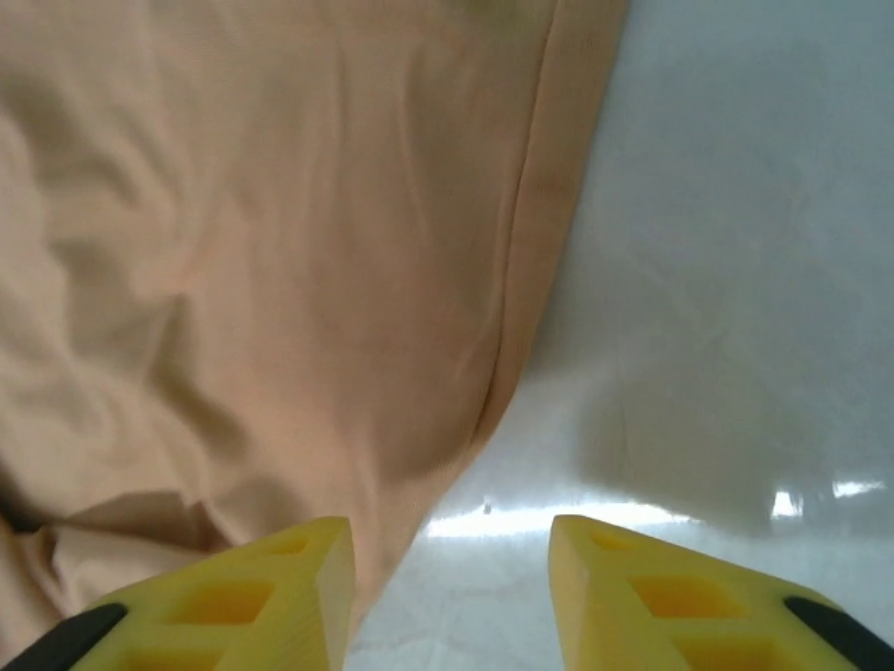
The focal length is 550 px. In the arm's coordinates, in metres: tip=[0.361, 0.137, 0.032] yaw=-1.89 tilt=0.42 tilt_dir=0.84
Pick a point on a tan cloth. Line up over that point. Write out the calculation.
Tan cloth: at (287, 213)
Going straight down, the gripper lands at: (487, 481)
Gap right in the image ≈ -0.041 m
Gap up in the image ≈ 0.054 m
Image right, in the arm's axes = (cos(yaw), sin(yaw)) = (cos(-1.89), sin(-1.89)) = (-0.314, -0.949)
Image up, in the arm's axes = (-sin(yaw), cos(yaw)) = (0.949, -0.314)
Move = gap right × image right + gap up × image up = -0.041 × (-0.314, -0.949) + 0.054 × (0.949, -0.314) = (0.064, 0.022) m
Goal = tip + move = (0.361, 0.137) + (0.064, 0.022) = (0.425, 0.159) m
Distance to move = √(0.064² + 0.022²) = 0.068 m
Lined up to begin with (within 0.02 m)? 0.068 ≥ 0.02, so no
